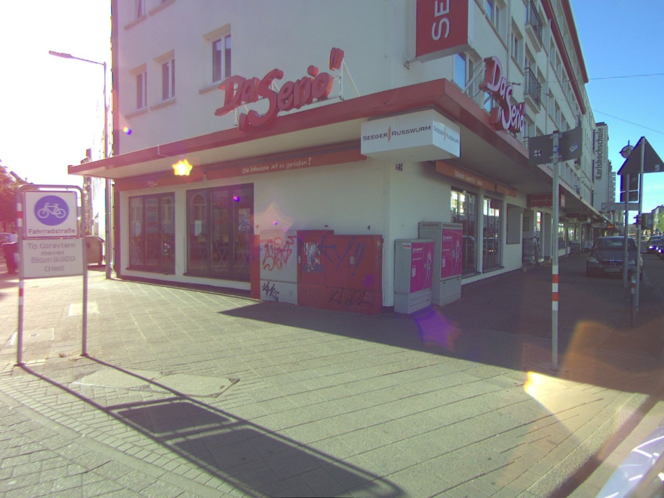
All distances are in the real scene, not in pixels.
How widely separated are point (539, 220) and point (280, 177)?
16.1 m

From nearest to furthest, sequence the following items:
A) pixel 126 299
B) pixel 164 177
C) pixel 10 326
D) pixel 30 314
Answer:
pixel 10 326 < pixel 30 314 < pixel 126 299 < pixel 164 177

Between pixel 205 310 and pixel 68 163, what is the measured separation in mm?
7903

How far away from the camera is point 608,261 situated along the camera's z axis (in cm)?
1599

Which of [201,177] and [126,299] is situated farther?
[201,177]

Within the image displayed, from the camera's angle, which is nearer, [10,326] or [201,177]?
[10,326]

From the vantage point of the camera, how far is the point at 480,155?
1020cm

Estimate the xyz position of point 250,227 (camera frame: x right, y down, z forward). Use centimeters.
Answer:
(-206, -52, 1024)

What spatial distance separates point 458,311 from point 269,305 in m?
3.78

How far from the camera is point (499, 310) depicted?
8.14 m

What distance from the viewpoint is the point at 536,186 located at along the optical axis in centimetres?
1699

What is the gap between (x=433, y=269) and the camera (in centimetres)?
867

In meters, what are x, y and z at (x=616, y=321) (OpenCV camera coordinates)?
(4.94, 1.21, 7.38)

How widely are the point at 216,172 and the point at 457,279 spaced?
630 centimetres

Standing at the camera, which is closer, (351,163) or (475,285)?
(351,163)

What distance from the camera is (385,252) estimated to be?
26.3 ft

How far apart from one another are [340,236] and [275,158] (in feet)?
7.85

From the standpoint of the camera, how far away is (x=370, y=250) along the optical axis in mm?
7752

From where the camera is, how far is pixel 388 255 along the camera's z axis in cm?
793

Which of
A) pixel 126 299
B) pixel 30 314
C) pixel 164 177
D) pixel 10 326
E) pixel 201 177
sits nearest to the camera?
pixel 10 326

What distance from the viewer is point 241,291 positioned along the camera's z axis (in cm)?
1029

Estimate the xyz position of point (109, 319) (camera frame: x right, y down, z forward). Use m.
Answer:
(-4.01, 1.22, 7.28)

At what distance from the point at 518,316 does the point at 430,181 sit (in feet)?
11.3
